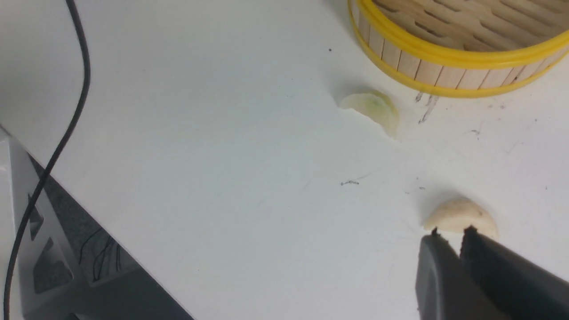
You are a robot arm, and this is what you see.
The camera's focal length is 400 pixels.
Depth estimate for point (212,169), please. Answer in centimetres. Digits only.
39.5
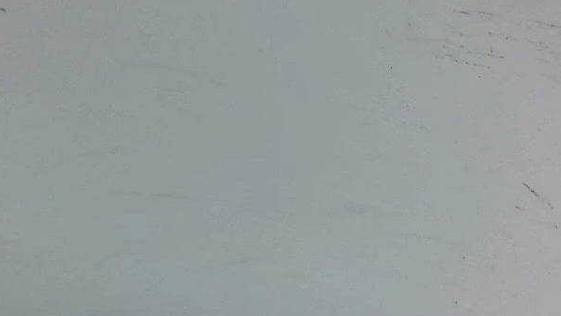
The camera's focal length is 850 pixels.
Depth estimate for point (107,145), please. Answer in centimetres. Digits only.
30.1
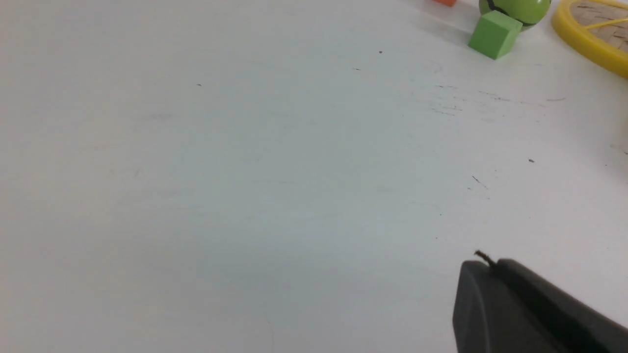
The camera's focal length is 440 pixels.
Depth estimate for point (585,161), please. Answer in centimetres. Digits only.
36.7
